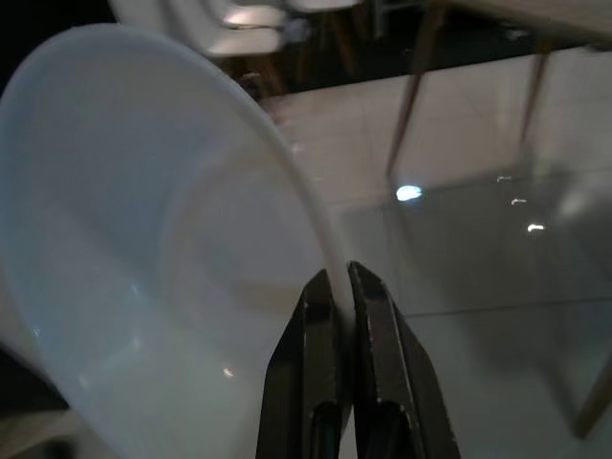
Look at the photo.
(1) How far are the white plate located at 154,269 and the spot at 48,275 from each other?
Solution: 3.7 cm
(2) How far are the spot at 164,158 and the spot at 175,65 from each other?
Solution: 4.5 cm
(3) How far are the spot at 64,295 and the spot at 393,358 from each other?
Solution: 13.4 cm
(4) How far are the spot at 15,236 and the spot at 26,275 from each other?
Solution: 1.5 cm
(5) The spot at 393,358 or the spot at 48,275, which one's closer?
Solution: The spot at 393,358
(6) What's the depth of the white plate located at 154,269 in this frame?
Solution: 15.3 cm
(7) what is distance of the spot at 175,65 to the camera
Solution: 8.5 cm
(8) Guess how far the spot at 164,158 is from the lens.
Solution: 12.5 cm
